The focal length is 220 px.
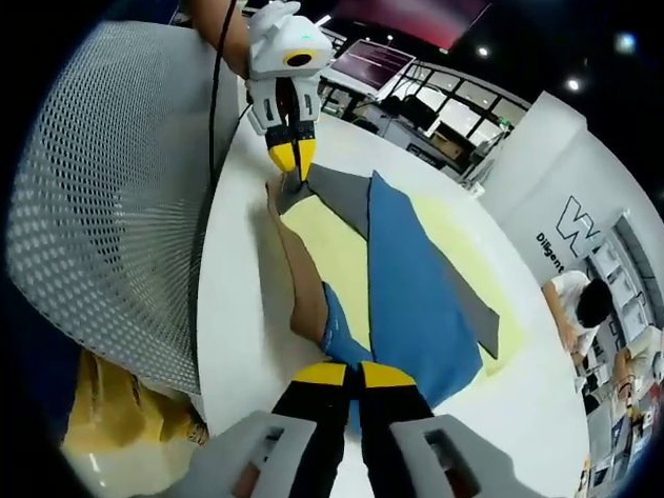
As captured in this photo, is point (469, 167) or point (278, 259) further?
point (469, 167)

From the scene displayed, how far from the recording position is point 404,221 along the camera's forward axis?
1.012ft

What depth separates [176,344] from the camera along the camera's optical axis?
0.09 m

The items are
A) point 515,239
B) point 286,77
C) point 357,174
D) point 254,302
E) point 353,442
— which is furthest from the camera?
point 515,239

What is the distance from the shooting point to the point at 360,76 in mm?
676

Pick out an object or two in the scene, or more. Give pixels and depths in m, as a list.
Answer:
- garment [407, 291]: 0.211 m
- template [334, 243]: 0.214 m

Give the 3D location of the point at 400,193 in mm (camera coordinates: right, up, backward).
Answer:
(121, 100, -374)

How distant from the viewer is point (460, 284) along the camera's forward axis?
0.910 feet

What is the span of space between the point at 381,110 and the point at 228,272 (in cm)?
297.0

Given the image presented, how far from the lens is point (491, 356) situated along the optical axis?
207 mm

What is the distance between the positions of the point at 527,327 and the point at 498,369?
25.9cm

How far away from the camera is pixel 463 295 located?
26.3 centimetres

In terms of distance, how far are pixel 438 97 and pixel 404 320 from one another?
4.94m

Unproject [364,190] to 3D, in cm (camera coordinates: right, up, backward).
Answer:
(4.8, 8.9, -32.4)

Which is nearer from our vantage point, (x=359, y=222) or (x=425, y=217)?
(x=359, y=222)

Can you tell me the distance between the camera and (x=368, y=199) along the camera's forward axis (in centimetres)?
30.6

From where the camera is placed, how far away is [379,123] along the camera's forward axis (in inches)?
94.73

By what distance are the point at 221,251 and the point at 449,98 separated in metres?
4.81
